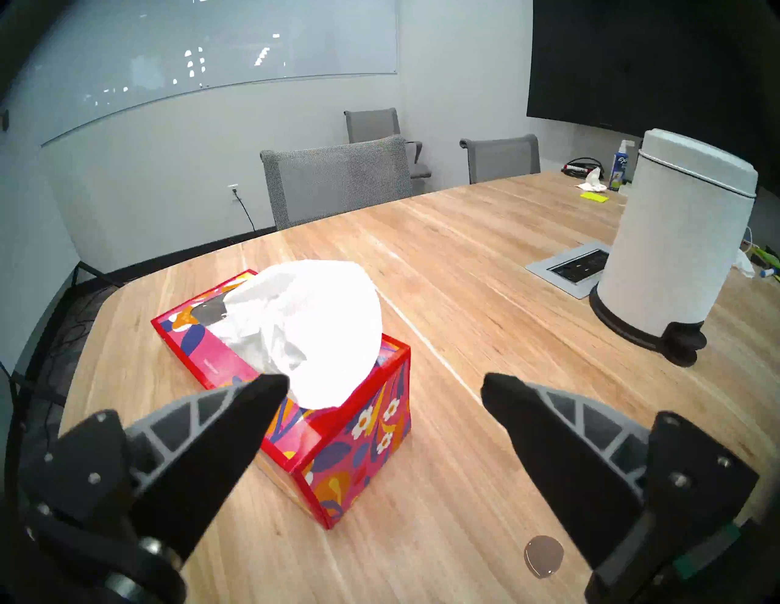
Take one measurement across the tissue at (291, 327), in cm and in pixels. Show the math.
Physical size ≈ 10.9 cm
Edges: (255, 370), (347, 261)
Size in the image = √((347 - 255)² + (370 - 261)²) = 143 px
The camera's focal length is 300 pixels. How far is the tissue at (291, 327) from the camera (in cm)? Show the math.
Depth = focal length · physical size / size in the image = 300 · 10.9 / 143 = 22.9 cm
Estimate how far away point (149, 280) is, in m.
0.58
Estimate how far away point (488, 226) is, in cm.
71.0
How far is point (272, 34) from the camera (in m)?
1.70
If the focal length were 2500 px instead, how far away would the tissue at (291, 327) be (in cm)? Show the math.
Depth = focal length · physical size / size in the image = 2500 · 10.9 / 143 = 190.6 cm
